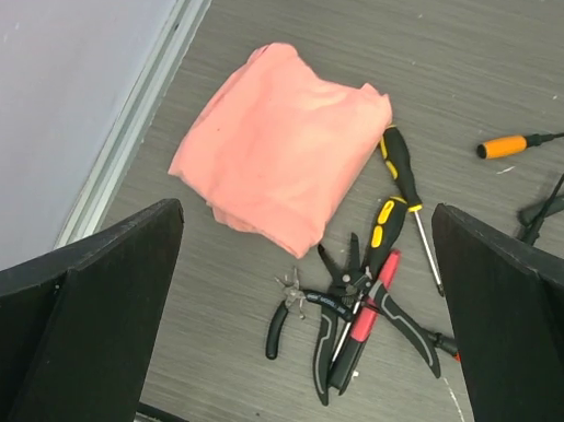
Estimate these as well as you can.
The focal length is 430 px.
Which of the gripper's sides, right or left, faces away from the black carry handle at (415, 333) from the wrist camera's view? left
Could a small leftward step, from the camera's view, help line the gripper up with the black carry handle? no
